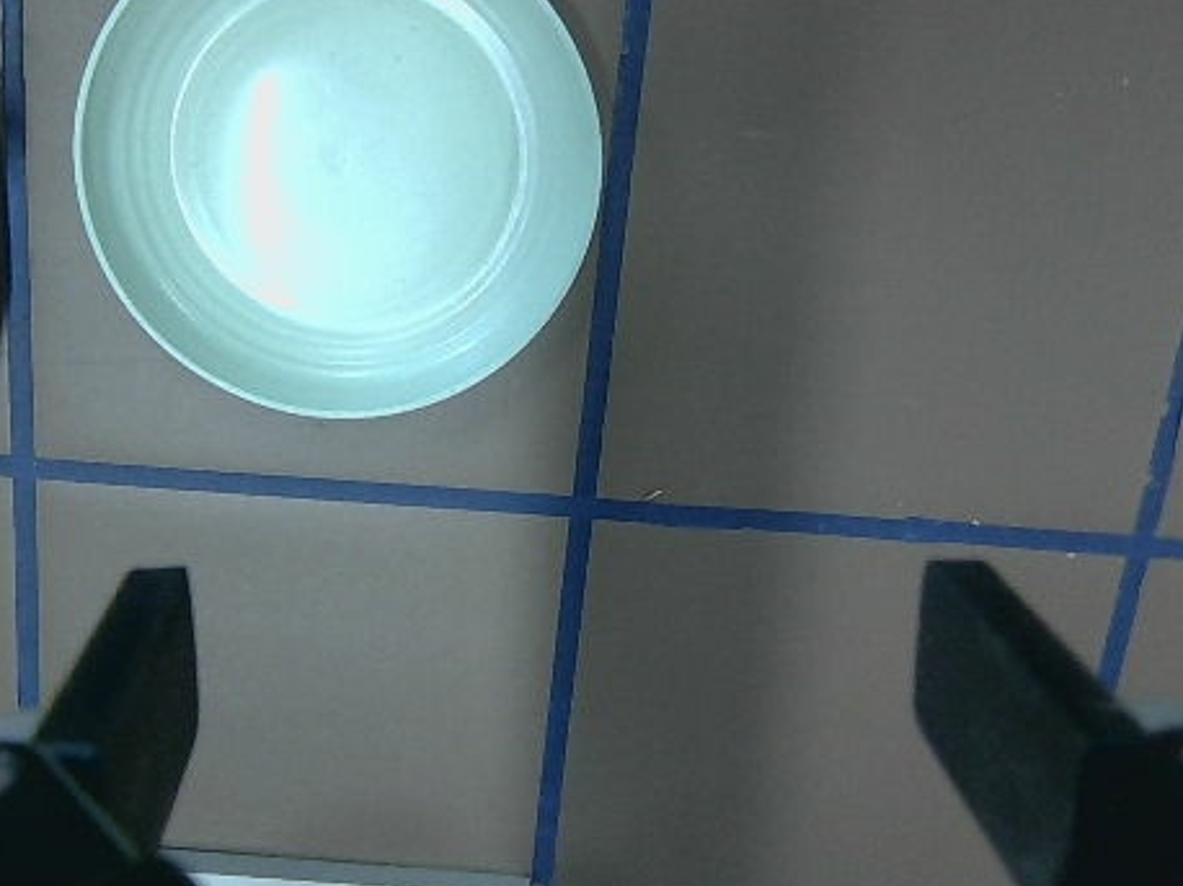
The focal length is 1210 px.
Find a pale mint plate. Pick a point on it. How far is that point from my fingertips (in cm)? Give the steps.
Where the fingertips would meet: pixel (553, 590), depth ≈ 15.9 cm
Pale mint plate: pixel (339, 138), depth ≈ 46.8 cm
Ahead = object depth - fingertip depth = 46.8 - 15.9 = 30.9 cm
Right of the fingertips ≈ -6.1 cm
Down from the fingertips ≈ -10.0 cm
Straight-line distance = √(ahead² + right² + down²) = √(30.9² + (-6.1)² + (-10.0)²) = 33.0 cm
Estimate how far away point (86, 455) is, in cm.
51.4
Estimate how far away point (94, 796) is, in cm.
10.8
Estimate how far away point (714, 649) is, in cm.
53.4
